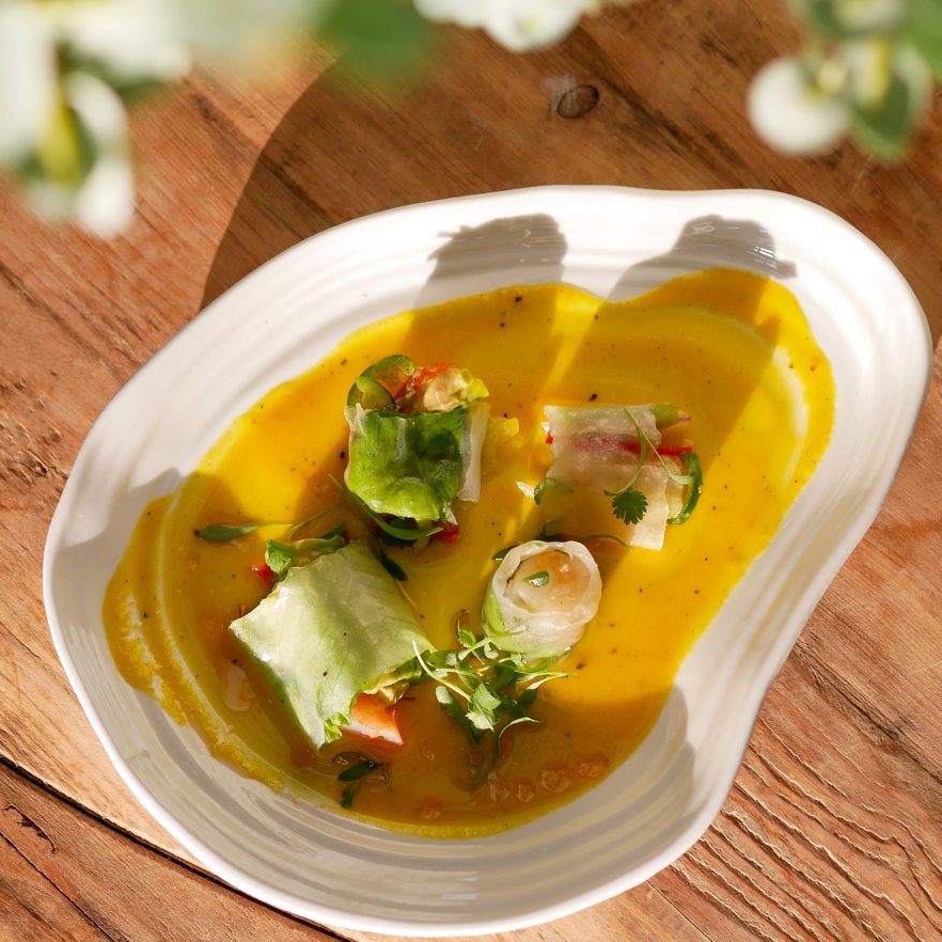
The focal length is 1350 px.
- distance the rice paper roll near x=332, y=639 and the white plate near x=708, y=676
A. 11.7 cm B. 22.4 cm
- A
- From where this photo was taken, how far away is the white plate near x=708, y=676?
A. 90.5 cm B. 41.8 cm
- B
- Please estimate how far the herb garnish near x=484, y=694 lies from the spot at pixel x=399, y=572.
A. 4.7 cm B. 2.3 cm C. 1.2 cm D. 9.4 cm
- A
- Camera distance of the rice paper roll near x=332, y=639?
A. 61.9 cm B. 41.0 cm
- B
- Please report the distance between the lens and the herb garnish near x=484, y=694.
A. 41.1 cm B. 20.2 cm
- A
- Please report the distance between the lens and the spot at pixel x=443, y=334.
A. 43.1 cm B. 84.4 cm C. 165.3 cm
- A
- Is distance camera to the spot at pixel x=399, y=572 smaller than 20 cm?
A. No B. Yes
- A
